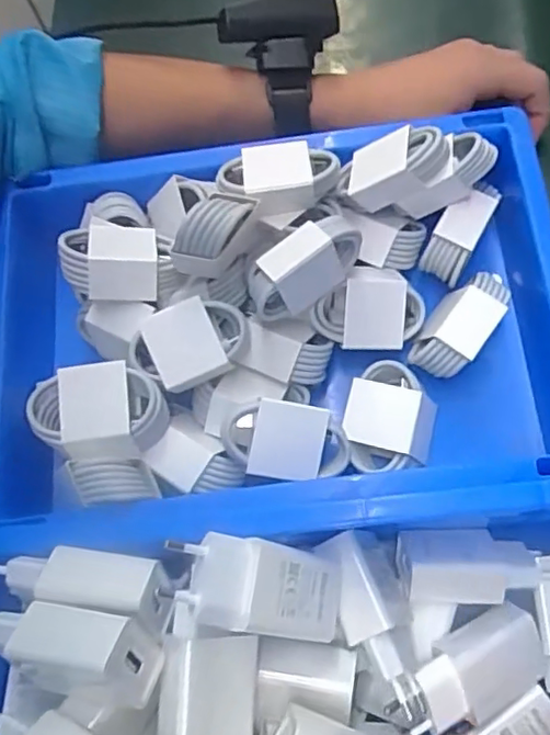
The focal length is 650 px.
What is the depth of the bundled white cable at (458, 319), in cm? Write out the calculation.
Edges: (497, 274), (428, 373)
Actual span ≈ 6.7 cm
Span in the image = √((497 - 428)² + (373 - 274)²) = 121 px
Depth = focal length × actual span / span in the image = 650 × 6.7 / 121 = 36.0 cm
